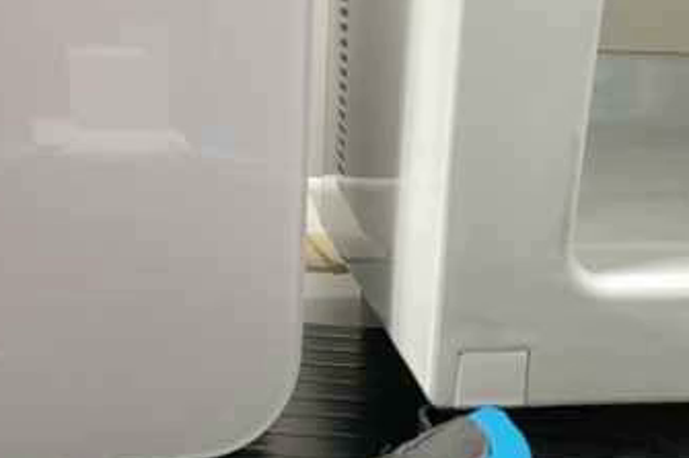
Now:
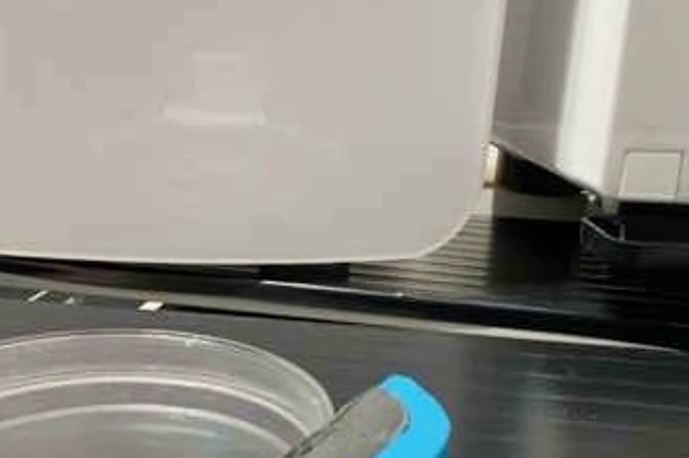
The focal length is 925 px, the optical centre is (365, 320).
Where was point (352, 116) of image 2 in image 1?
[132, 308]
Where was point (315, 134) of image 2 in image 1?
[88, 331]
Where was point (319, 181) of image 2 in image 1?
[99, 384]
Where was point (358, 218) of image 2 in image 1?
[153, 423]
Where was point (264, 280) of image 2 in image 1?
out of view
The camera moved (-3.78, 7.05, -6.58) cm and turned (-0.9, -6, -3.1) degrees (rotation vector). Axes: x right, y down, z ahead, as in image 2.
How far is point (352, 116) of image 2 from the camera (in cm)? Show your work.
Match in image 1: (132, 308)
Lens distortion: small
Corrected for the turn = (132, 308) rotated by (0.9, 6, 3.1) degrees = (234, 284)
Shift in y = 284 − 116 = 168 px
Pixels from centre = 284 − 320 = -36 px
Depth = (focal length × move down − pixels from centre × move ahead) ÷ shift = (925 × 7.05 − (-36) × (-6.58)) ÷ 168 = (6521.25 − 236.88) ÷ 168 = 6284.37 ÷ 168 = 37.4 cm
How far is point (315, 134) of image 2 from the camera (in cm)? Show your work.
Match in image 1: (88, 331)
Lens distortion: small
Corrected for the turn = (88, 331) rotated by (0.9, 6, 3.1) degrees = (191, 304)
Shift in y = 304 − 134 = 170 px
Pixels from centre = 304 − 320 = -16 px
Depth = (focal length × move down − pixels from centre × move ahead) ÷ shift = (925 × 7.05 − (-16) × (-6.58)) ÷ 170 = (6521.25 − 105.28) ÷ 170 = 6415.97 ÷ 170 = 37.7 cm
